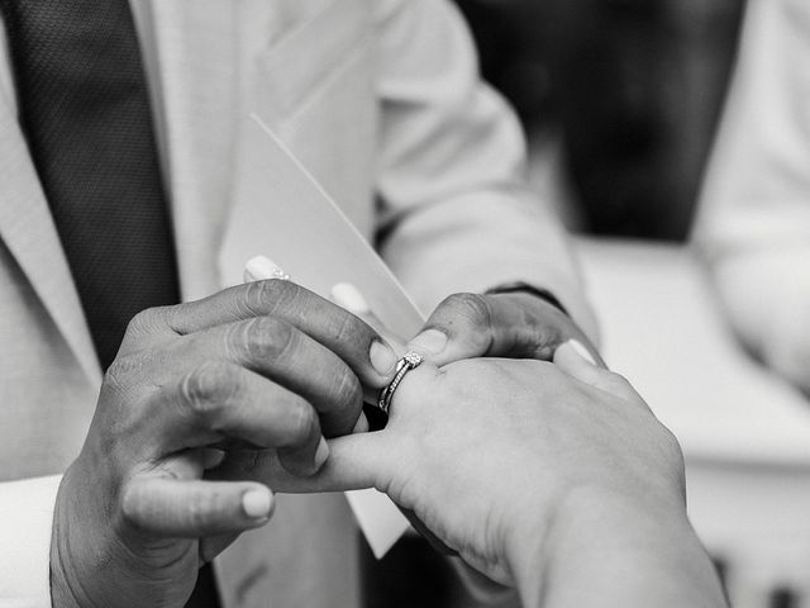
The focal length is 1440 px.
**Where along the depth axis is the white paper card, counting from the camera? In centimetres, please. A rough figure will do. Write numbers in words.**
Fifty-nine centimetres.

**Which is closer: pixel 514,262, pixel 334,261?**
Pixel 334,261.

**Could you tell me how far apart pixel 334,261 and pixel 381,374 really are? In centimetres, please. A rough figure will do. Write numbers in words.**
Seven centimetres.

**Distance of pixel 381,374 from the lens? In centimetres, please. A rough figure will do. Write numbers in words.**
Fifty-three centimetres.

**Pixel 579,432 is how far from the camera? In centimetres, please. A rough figure will do. Write numbers in words.**
Fifty-two centimetres.

